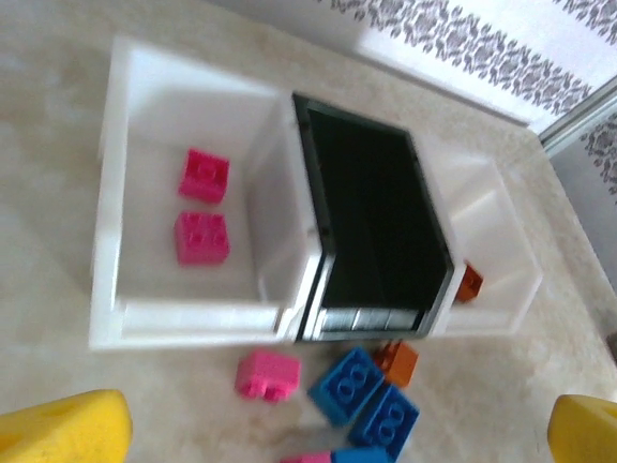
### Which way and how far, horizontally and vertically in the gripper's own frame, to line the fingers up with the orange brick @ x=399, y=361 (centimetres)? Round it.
5 to the right, 14 down

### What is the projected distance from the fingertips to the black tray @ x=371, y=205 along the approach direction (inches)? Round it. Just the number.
12

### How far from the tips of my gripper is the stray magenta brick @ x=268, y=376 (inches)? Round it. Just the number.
7

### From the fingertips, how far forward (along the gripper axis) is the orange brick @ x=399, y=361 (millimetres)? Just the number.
183

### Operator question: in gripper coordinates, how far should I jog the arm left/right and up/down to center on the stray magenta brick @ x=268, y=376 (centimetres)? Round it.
4 to the left, 10 down

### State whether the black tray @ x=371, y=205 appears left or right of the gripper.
right

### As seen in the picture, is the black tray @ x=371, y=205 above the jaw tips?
yes

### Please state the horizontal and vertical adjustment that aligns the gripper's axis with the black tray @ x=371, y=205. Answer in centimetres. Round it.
3 to the right, 6 down

